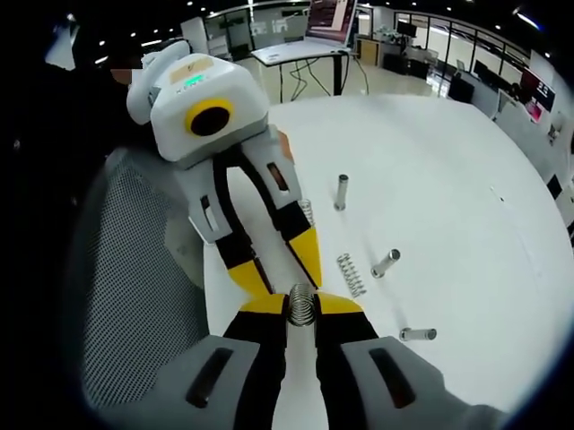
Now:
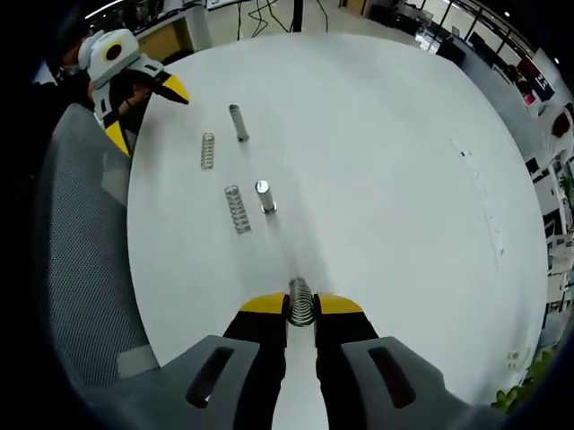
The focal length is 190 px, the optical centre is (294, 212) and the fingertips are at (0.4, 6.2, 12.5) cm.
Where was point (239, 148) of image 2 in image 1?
[337, 215]
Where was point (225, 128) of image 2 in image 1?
[317, 193]
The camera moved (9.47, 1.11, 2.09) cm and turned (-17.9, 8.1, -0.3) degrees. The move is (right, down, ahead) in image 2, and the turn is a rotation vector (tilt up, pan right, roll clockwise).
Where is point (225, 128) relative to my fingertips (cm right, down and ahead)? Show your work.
Same point in image 1: (317, 193)
Lens distortion: too large to triangulate
Depth by eye ≈ 24.3 cm
Right of the camera ≈ -9.9 cm
Down from the camera ≈ -12.2 cm
From the fingertips = (right, down, depth) − fingertips = (-9.9, -12.2, 24.3) − (0.4, 6.2, 12.5) = (-10.3, -18.4, 11.8) cm
Is that point where the fingertips would close? no
